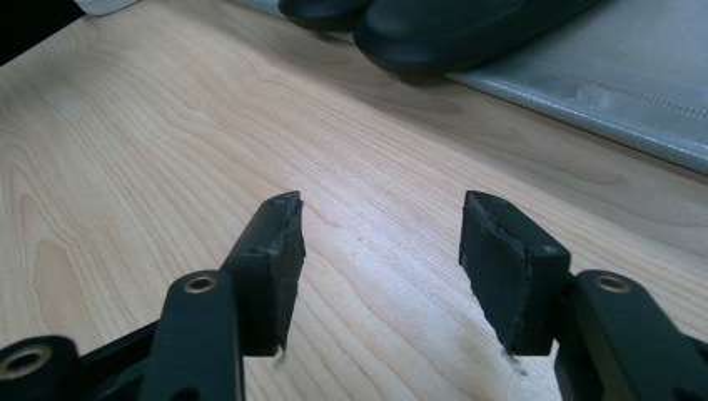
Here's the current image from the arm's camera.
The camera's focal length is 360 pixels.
Prompt: What distance separates the point at <232, 197> from the camera (centimeters)? Reply in plain English.
Response: The estimated depth of the point at <232, 197> from the camera is 20.7 cm.

Prompt: Say the depth of the point at <586, 181>. (Unit: centimeters) Reply in plain English.
Response: Seen from the camera, the point at <586, 181> lies at a depth of 16.0 cm.

Prompt: quick q: the point at <521, 142> under 7.4 cm from the cam? (Y/N)
Response: N

